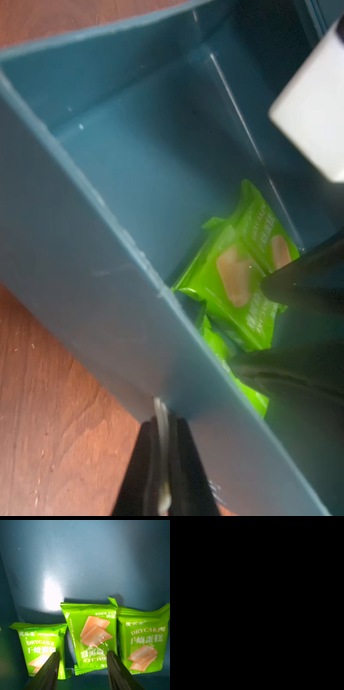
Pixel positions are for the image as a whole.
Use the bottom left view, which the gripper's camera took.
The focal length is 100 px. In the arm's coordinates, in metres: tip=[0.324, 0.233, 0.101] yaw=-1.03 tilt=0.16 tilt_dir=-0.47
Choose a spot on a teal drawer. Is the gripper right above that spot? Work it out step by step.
Teal drawer: pixel (85, 557)
Going straight down, the gripper lands at: (85, 658)
Offset right in the picture ≈ 0.002 m
Offset up in the picture ≈ 0.087 m
Picture right, in the arm's axes = (cos(yaw), sin(yaw)) = (cos(-1.03), sin(-1.03)) = (0.515, -0.857)
Picture up, in the arm's axes = (-sin(yaw), cos(yaw)) = (0.857, 0.515)
Move = offset right · picture right + offset up · picture up = 0.002 · (0.515, -0.857) + 0.087 · (0.857, 0.515) = (0.076, 0.043) m
Goal = tip + move = (0.324, 0.233) + (0.076, 0.043) = (0.400, 0.276) m
Length of the move = √(0.076² + 0.043²) = 0.087 m
Lined up (within 0.02 m)? 0.087 ≥ 0.02, so no
